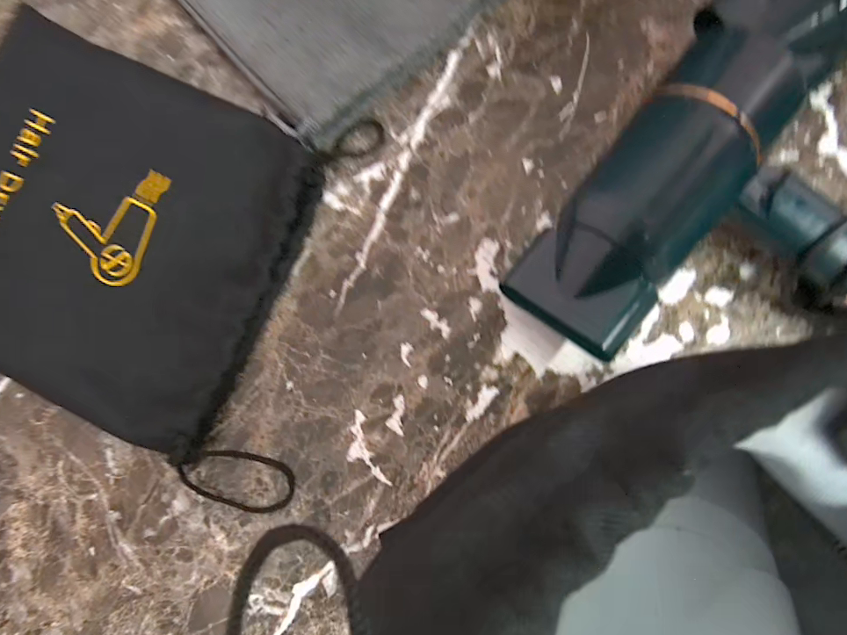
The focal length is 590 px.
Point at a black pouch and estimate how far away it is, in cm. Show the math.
Pixel: (103, 233)
Edge pixels: (68, 409), (237, 106)
Size in the image = sqrt((237 - 68)^2 + (409 - 106)^2) = 347 px
Physical size: about 19.9 cm
Distance = focal length * physical size / size in the image = 590 * 19.9 / 347 = 33.8 cm
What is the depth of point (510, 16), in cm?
37.1
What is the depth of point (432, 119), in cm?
36.5
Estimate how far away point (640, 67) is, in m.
0.356
